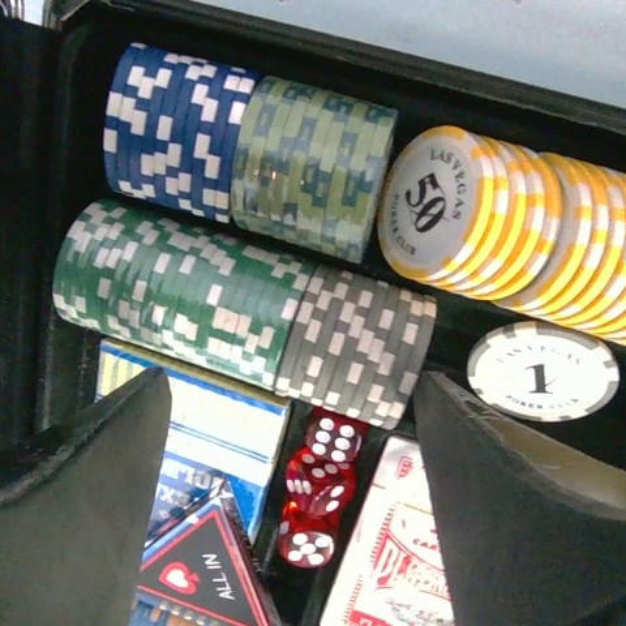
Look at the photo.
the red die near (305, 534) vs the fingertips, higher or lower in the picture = lower
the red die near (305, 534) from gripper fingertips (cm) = 6.9
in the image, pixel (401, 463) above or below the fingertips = below
